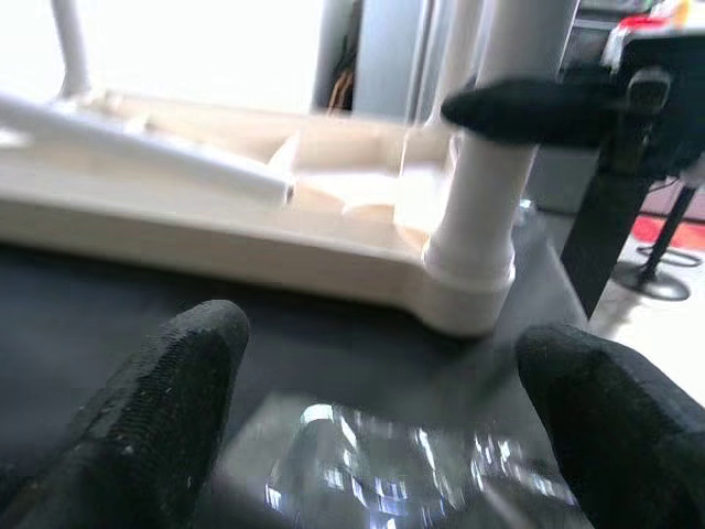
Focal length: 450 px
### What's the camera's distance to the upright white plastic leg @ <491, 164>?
Close to 235mm.

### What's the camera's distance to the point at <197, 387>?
Close to 73mm.

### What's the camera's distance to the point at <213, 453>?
Close to 81mm.

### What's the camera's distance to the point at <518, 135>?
Close to 224mm.

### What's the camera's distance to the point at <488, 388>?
Close to 269mm.

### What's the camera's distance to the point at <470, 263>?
Close to 264mm.

